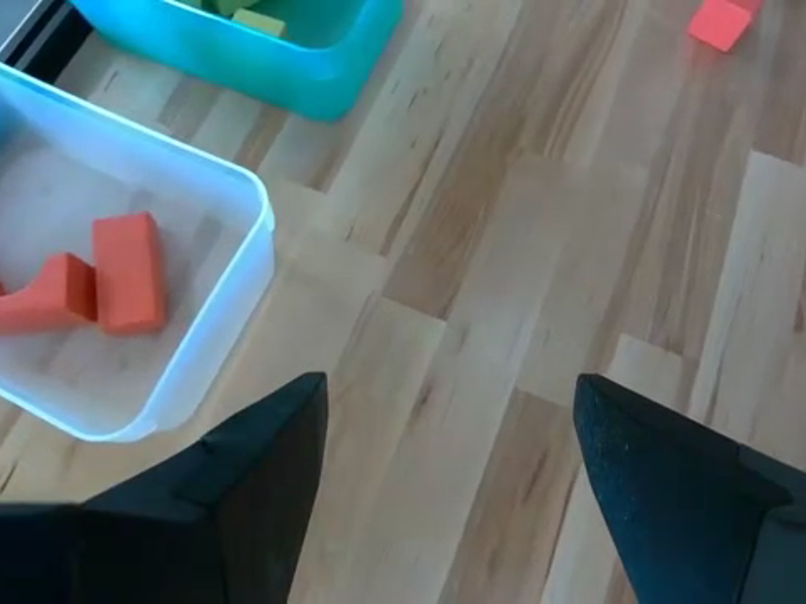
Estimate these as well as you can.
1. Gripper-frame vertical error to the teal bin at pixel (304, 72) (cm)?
Up 7.3 centimetres
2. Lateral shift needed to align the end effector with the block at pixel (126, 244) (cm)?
Left 15.5 centimetres
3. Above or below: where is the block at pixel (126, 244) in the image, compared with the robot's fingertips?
Above
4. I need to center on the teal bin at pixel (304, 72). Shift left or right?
Left
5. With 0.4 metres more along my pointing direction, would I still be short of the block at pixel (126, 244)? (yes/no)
No
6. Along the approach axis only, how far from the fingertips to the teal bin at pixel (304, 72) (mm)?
204 millimetres
